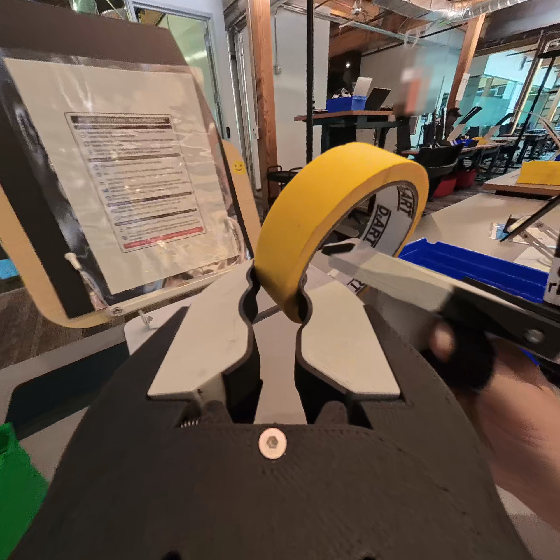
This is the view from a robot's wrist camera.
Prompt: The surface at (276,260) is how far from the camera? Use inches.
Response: approx. 4.0 inches

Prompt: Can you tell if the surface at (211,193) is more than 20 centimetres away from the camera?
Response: yes

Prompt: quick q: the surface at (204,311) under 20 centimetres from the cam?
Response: yes

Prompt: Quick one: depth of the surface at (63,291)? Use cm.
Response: approx. 30.5 centimetres

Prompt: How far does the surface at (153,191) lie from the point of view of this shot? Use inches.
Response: approx. 13.8 inches

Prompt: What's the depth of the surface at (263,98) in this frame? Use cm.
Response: approx. 255.4 centimetres

